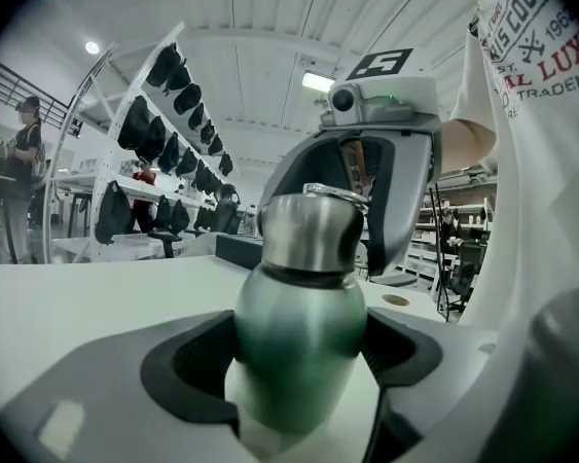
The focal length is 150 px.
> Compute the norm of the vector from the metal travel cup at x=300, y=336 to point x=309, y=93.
Around 276.0 cm.
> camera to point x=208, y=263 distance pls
Around 38.6 cm.
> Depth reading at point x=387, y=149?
Around 8.3 cm.
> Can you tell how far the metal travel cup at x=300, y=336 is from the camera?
Around 6.2 cm.
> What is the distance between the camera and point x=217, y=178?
Around 172.2 cm.
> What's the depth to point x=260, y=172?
Around 448.5 cm.
